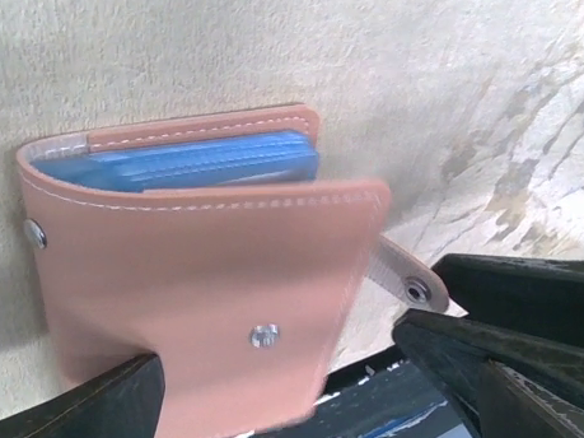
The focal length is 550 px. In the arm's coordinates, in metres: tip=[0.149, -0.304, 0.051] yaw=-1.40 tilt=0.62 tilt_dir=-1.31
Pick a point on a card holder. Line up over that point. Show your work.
Card holder: at (205, 275)
Going straight down, the gripper lands at: (285, 330)
Offset right in the picture ≈ -0.017 m
Offset up in the picture ≈ 0.028 m
Picture right, in the arm's axes = (cos(yaw), sin(yaw)) = (cos(-1.40), sin(-1.40)) = (0.170, -0.985)
Picture up, in the arm's axes = (-sin(yaw), cos(yaw)) = (0.985, 0.170)
Move = offset right * picture right + offset up * picture up = -0.017 * (0.170, -0.985) + 0.028 * (0.985, 0.170) = (0.025, 0.022) m
Target = tip + move = (0.149, -0.304) + (0.025, 0.022) = (0.174, -0.282) m
Distance to move = sqrt(0.025^2 + 0.022^2) = 0.033 m
Lined up before the move (within 0.02 m)? 0.033 >= 0.02, so no
